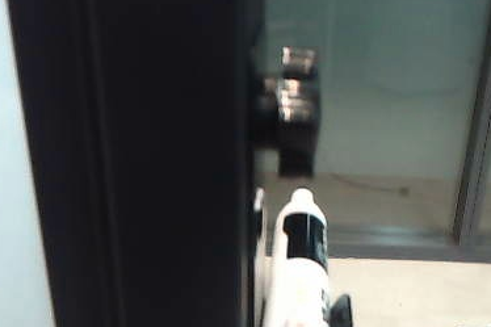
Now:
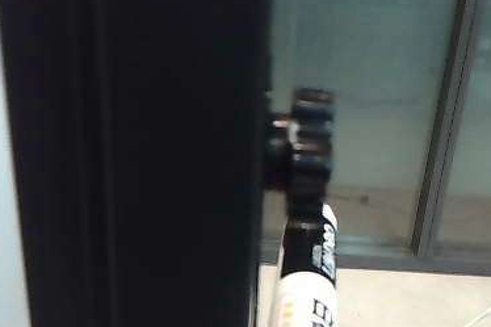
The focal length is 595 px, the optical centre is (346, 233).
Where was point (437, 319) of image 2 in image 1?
[480, 309]
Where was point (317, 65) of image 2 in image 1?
[355, 58]
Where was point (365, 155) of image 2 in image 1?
[405, 146]
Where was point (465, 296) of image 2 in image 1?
out of view
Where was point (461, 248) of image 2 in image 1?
out of view
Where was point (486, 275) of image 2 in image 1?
out of view
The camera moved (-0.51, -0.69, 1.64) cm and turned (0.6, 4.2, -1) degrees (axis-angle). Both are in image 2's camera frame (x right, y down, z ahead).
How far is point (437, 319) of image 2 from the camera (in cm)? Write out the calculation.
Match in image 1: (480, 309)
Lens distortion: small
Without the rotation = (480, 309) rotated by (-0.6, -4.2, 1) degrees = (434, 316)
Disparity in x = 434 − 437 = -3 px, too small to triangulate
Depth by eye ≈ 155.9 cm
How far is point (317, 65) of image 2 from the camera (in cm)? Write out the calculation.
Match in image 1: (355, 58)
Lens distortion: small
Without the rotation = (355, 58) rotated by (-0.6, -4.2, 1) degrees = (314, 64)
Disparity in x = 314 − 317 = -3 px, too small to triangulate
Depth by eye ≈ 148.7 cm
